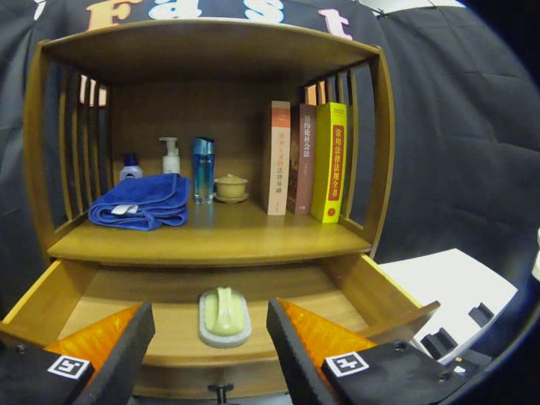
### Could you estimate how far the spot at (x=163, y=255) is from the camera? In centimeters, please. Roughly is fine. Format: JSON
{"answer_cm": 31}

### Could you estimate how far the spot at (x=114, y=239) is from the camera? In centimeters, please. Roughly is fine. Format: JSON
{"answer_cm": 33}

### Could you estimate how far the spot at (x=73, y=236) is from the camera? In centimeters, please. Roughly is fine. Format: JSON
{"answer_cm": 31}

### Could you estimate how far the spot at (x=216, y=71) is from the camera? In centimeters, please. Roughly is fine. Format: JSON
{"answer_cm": 49}

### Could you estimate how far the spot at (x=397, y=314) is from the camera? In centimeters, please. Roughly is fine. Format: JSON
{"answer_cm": 29}

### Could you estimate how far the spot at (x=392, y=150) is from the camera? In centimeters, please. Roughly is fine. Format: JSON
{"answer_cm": 36}

